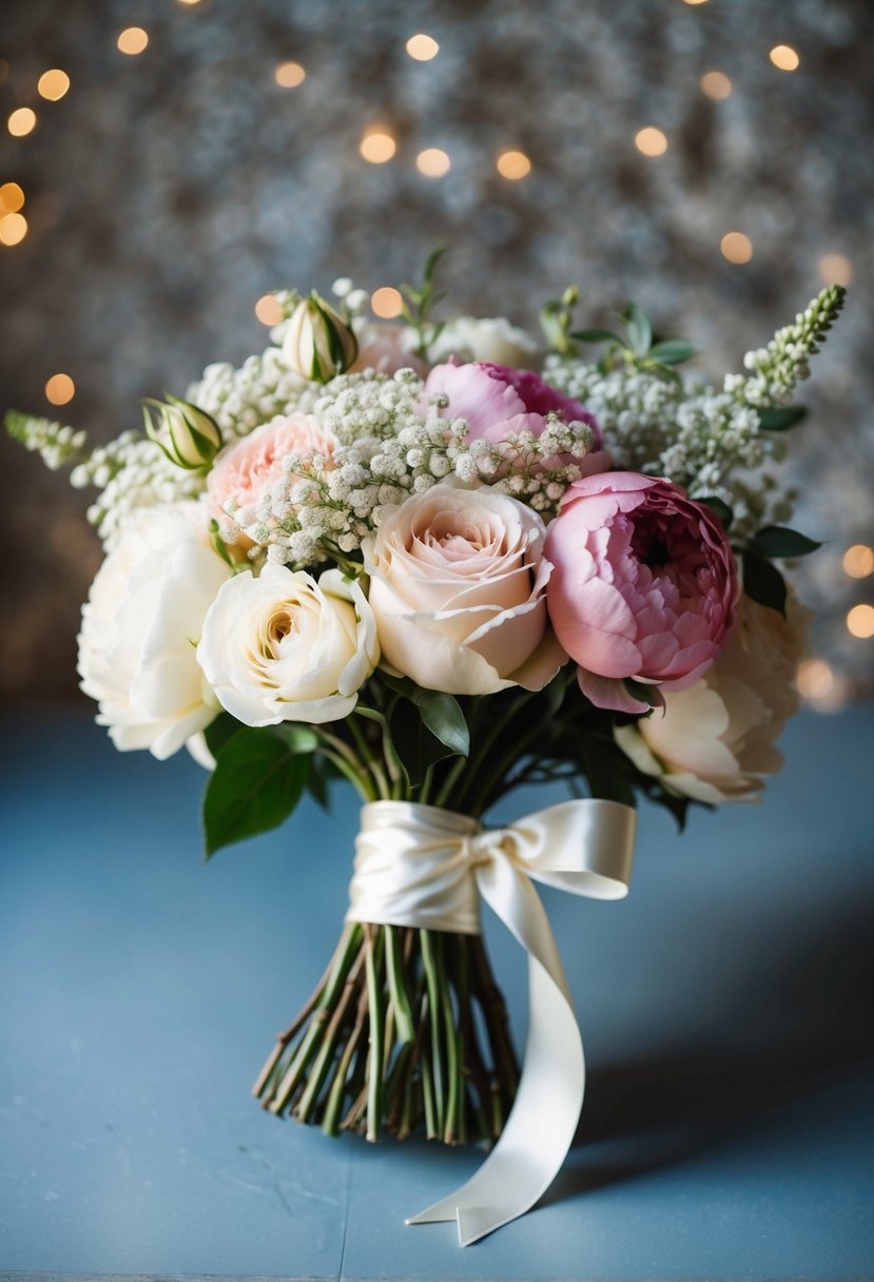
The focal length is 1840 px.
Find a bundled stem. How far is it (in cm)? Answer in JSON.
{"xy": [399, 1040], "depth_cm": 79.1}
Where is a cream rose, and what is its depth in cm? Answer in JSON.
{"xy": [153, 628], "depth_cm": 72.0}
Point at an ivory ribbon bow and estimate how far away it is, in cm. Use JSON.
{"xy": [446, 897], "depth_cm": 76.4}
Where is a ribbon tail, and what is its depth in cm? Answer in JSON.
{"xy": [539, 1080], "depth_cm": 76.5}
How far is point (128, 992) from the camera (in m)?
0.90
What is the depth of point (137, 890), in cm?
102.4
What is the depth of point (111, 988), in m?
0.90
